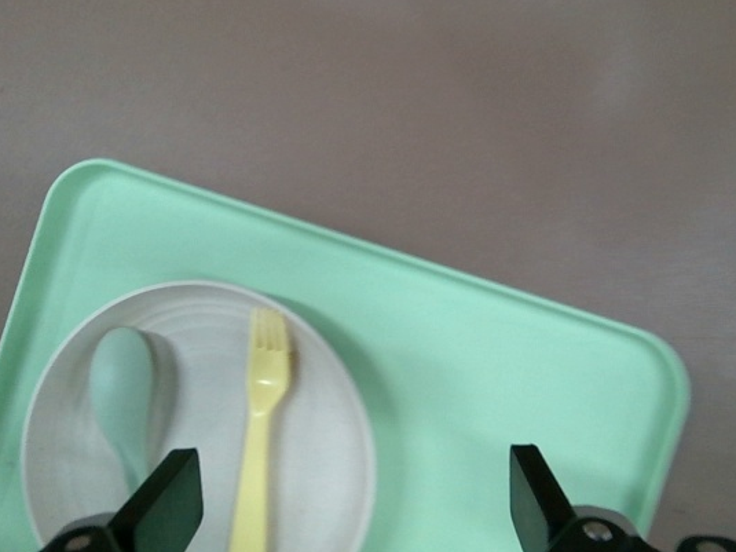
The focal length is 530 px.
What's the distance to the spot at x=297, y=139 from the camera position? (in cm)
Approx. 31.3 cm.
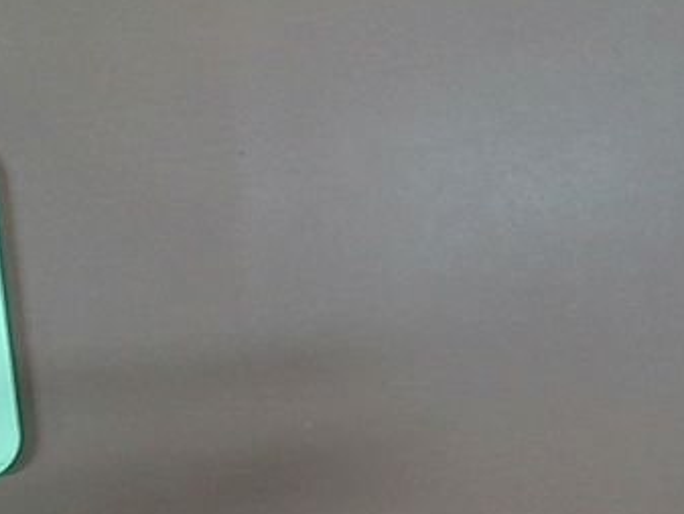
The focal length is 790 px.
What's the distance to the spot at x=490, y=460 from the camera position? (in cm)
Approx. 60.8 cm.
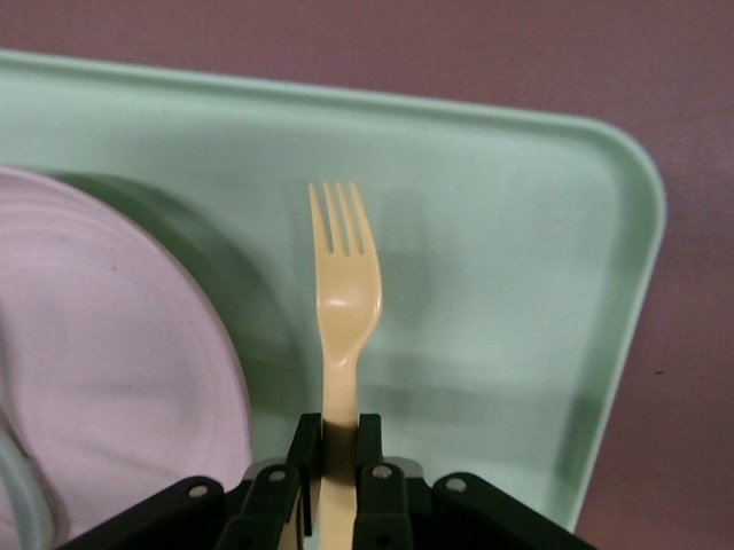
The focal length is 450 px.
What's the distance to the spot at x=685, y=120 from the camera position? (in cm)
Approx. 15.2 cm.
